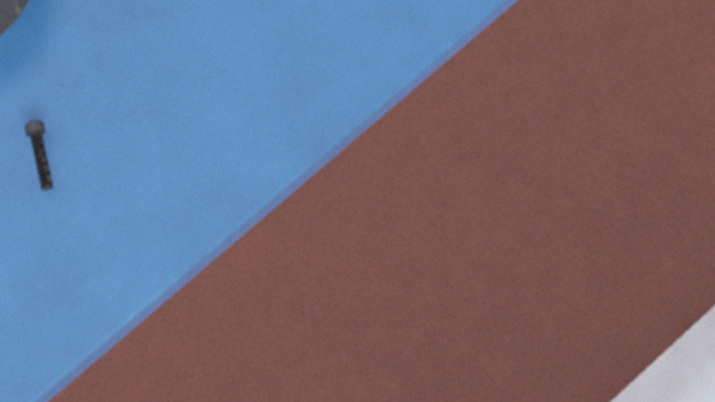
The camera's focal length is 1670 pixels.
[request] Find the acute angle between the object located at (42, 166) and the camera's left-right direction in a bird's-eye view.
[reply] Approximately 76°.
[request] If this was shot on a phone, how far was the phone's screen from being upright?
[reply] Approximately 76°.
